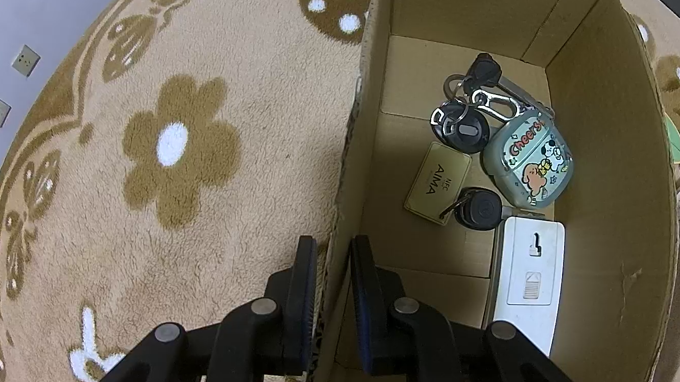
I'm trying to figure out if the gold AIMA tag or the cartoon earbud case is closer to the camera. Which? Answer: The cartoon earbud case
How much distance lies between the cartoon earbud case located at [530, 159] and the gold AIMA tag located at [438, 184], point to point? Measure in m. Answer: Around 0.060 metres
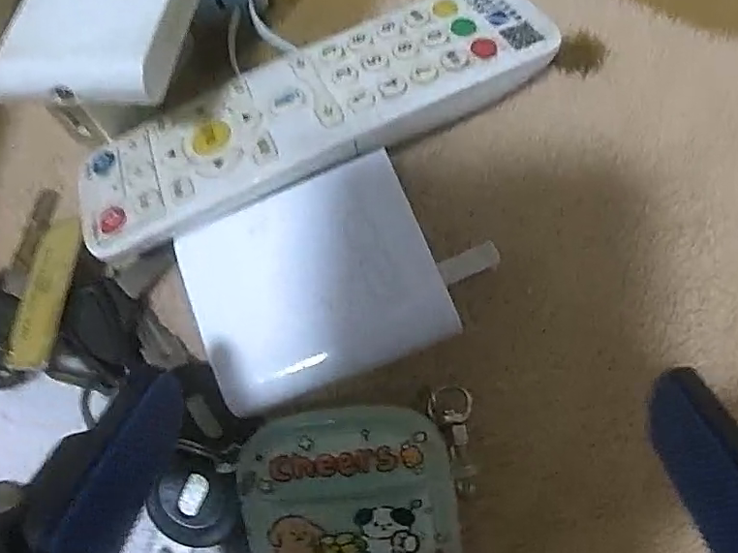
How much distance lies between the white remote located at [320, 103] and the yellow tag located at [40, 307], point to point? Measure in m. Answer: Around 0.102 metres
